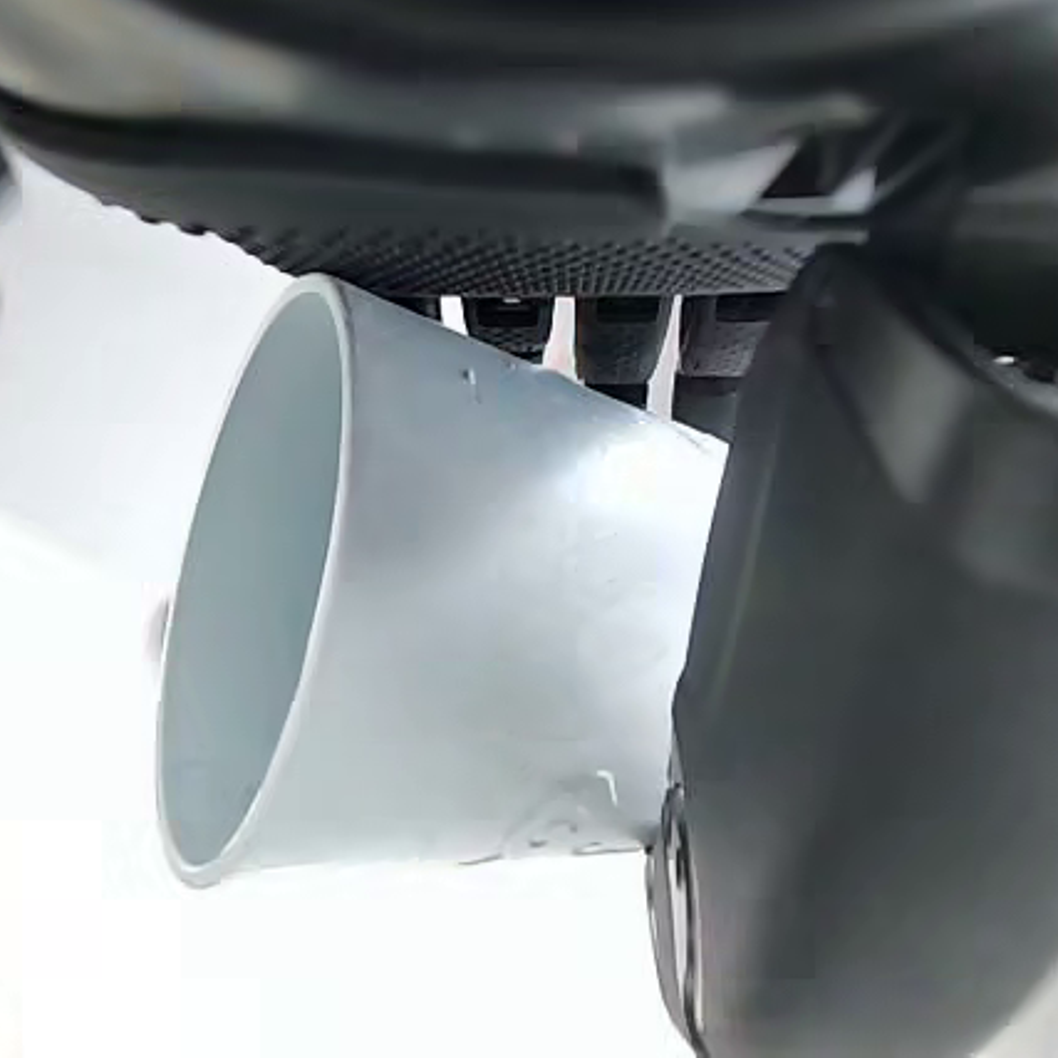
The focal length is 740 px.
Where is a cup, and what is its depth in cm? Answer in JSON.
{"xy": [424, 660], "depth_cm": 7.6}
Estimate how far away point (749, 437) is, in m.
0.06
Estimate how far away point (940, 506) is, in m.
0.05
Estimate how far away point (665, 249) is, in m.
0.06
